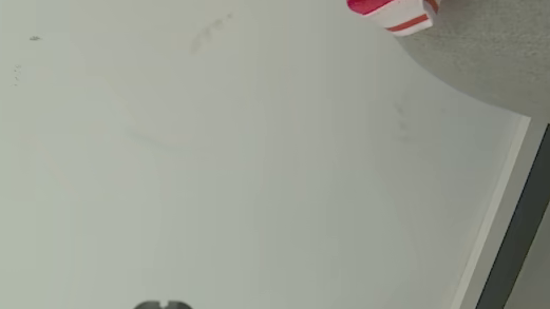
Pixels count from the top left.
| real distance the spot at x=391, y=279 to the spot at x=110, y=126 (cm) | 39 |
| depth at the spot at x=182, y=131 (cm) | 55 |
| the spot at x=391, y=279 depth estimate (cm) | 66 |
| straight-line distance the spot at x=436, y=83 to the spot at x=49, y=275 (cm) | 47 |
